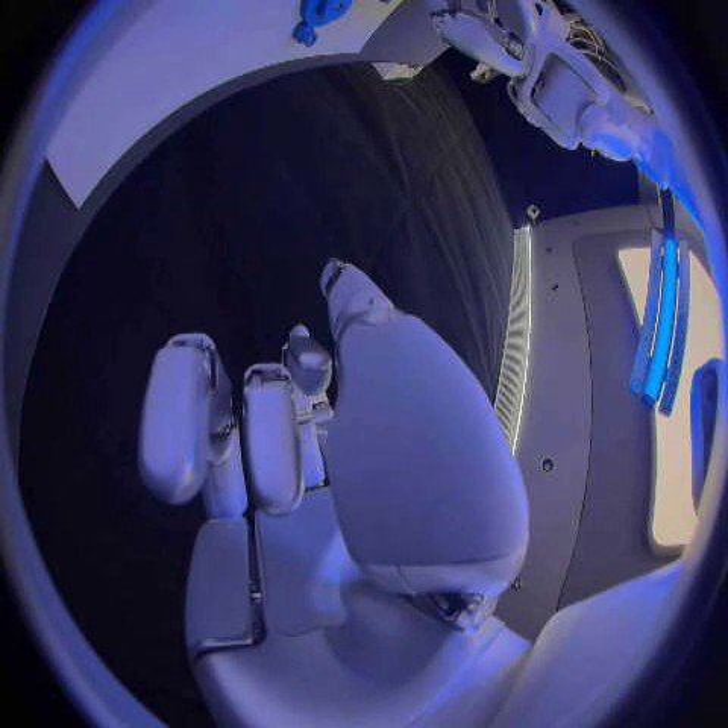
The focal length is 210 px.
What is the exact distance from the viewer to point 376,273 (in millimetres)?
760
